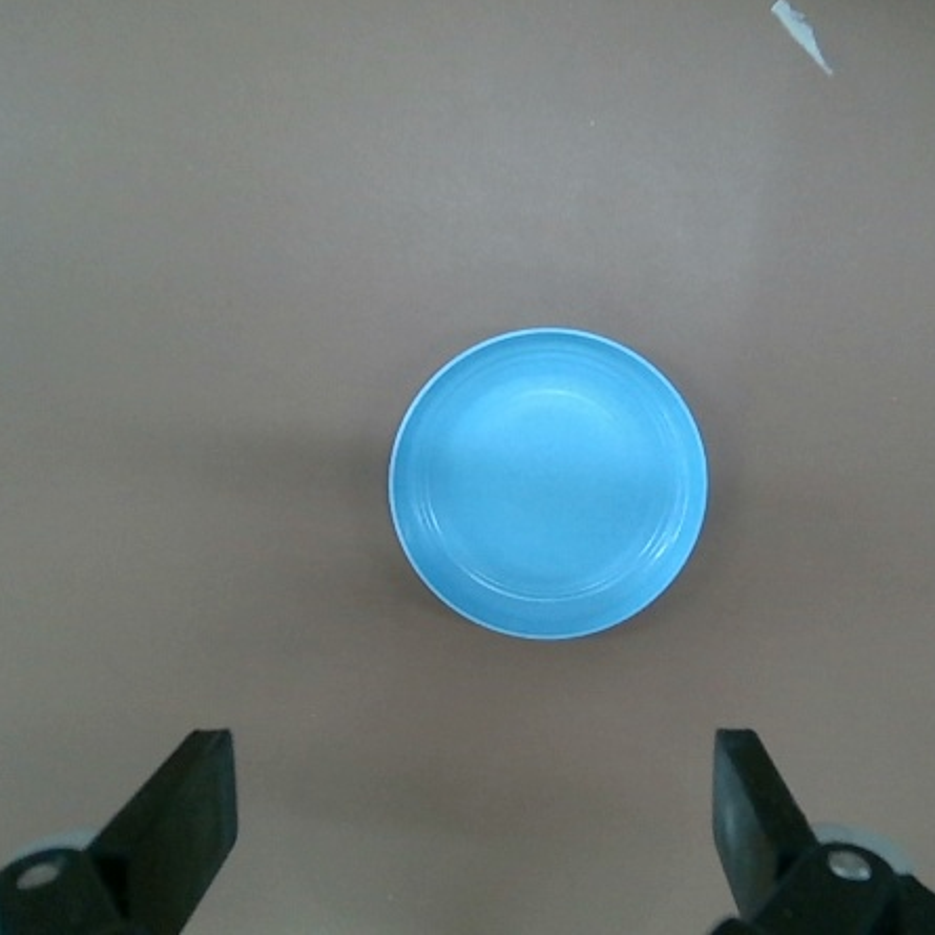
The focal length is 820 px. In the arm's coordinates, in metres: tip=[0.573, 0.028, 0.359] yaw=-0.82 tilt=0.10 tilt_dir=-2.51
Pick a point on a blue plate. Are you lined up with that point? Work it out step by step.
Blue plate: at (547, 461)
Going straight down, the gripper lands at: (517, 434)
Error right in the image ≈ 0.018 m
Error up in the image ≈ -0.018 m
Image right, in the arm's axes = (cos(yaw), sin(yaw)) = (cos(-0.82), sin(-0.82)) = (0.682, -0.731)
Image up, in the arm's axes = (-sin(yaw), cos(yaw)) = (0.731, 0.682)
Move = error right × image right + error up × image up = 0.018 × (0.682, -0.731) + (-0.018) × (0.731, 0.682) = (-0.001, -0.025) m
Target = tip + move = (0.573, 0.028) + (-0.001, -0.025) = (0.572, 0.003) m
Distance to move = √((-0.001)² + (-0.025)²) = 0.025 m
Lined up (within 0.02 m)? 0.025 ≥ 0.02, so no
